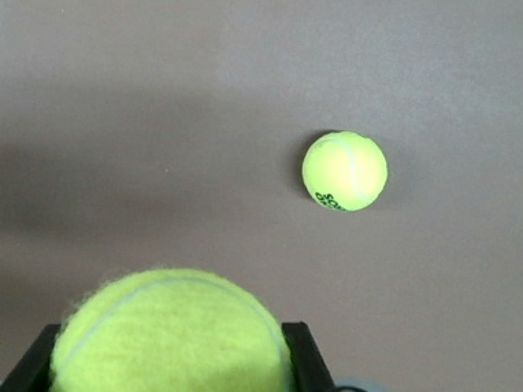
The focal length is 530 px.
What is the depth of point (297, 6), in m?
0.463
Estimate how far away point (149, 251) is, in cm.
50.2
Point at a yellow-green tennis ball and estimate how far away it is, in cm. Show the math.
Pixel: (173, 374)
Edge pixels: (51, 372), (290, 372)
Size in pixels = 290 − 51 = 239 px
Physical size ≈ 5.8 cm
Distance from the camera = focal length × physical size ÷ size in pixels = 530 × 5.8 ÷ 239 = 12.9 cm
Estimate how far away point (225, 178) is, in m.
0.487
